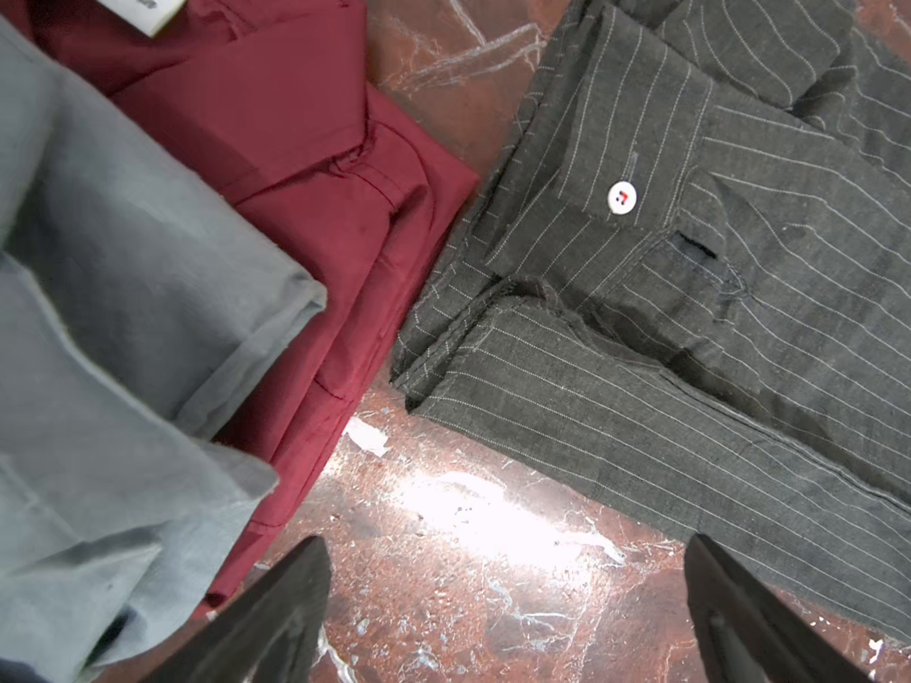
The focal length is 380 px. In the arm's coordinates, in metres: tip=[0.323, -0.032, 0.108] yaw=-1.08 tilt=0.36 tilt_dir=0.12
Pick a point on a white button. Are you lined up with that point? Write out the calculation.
White button: pixel (620, 195)
Spot straight below the gripper: (477, 434)
Error right in the image ≈ 0.057 m
Error up in the image ≈ 0.096 m
Image right, in the arm's axes = (cos(yaw), sin(yaw)) = (cos(-1.08), sin(-1.08)) = (0.471, -0.882)
Image up, in the arm's axes = (-sin(yaw), cos(yaw)) = (0.882, 0.471)
Move = error right * image right + error up * image up = 0.057 * (0.471, -0.882) + 0.096 * (0.882, 0.471) = (0.112, -0.005) m
New position = tip + move = (0.323, -0.032) + (0.112, -0.005) = (0.435, -0.037) m
Length of the move = sqrt(0.112^2 + (-0.005)^2) = 0.112 m
Lined up (within 0.02 m)? 0.112 >= 0.02, so no
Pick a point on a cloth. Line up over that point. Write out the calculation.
Cloth: pixel (822, 268)
Spot straight below the gripper: (477, 434)
Error right in the image ≈ 0.169 m
Error up in the image ≈ 0.070 m
Image right, in the arm's axes = (cos(yaw), sin(yaw)) = (cos(-1.08), sin(-1.08)) = (0.471, -0.882)
Image up, in the arm's axes = (-sin(yaw), cos(yaw)) = (0.882, 0.471)
Move = error right * image right + error up * image up = 0.169 * (0.471, -0.882) + 0.070 * (0.882, 0.471) = (0.141, -0.116) m
New position = tip + move = (0.323, -0.032) + (0.141, -0.116) = (0.464, -0.148) m
Length of the move = sqrt(0.141^2 + (-0.116)^2) = 0.183 m
Lined up to begin with (within 0.02 m)? 0.183 >= 0.02, so no
